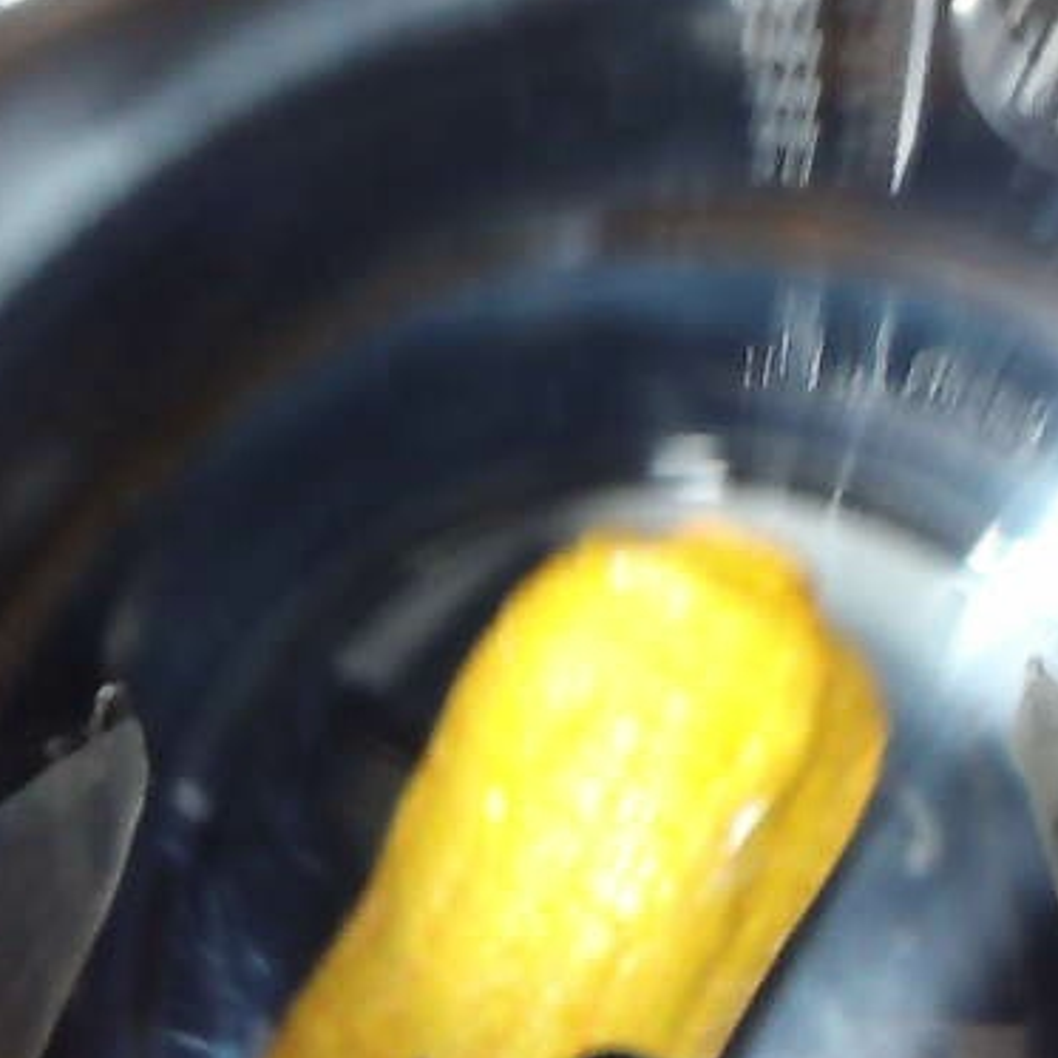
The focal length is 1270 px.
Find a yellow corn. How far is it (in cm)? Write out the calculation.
Pixel: (625, 821)
Endpoints: (399, 806), (756, 991)
Apparent span = sqrt((756 - 399)^2 + (991 - 806)^2) = 402 px
Actual span: about 3.9 cm
Depth = focal length * actual span / apparent span = 1270 * 3.9 / 402 = 12.3 cm
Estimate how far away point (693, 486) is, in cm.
17.9
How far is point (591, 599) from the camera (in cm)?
12.0
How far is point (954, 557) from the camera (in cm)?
17.3
